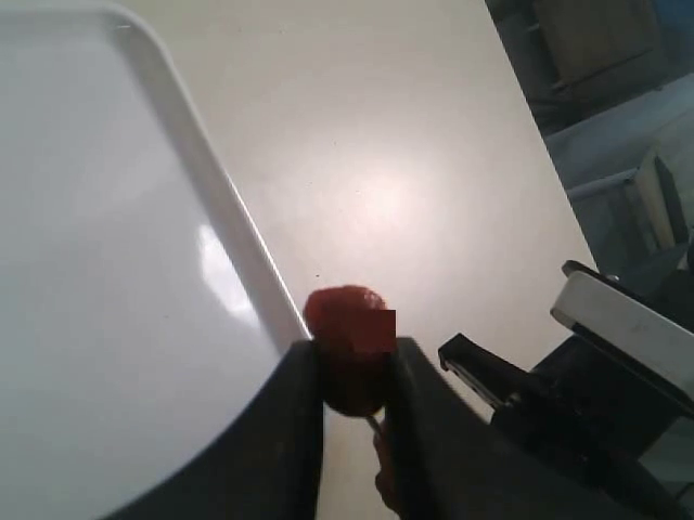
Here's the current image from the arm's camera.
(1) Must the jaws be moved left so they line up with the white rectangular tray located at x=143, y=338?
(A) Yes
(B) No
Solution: (A)
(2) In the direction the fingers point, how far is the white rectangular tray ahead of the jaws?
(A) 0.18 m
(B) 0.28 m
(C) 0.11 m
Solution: (C)
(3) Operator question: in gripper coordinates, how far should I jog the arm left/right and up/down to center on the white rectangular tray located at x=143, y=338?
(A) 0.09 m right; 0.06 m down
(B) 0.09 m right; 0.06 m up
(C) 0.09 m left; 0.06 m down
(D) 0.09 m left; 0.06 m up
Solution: (C)
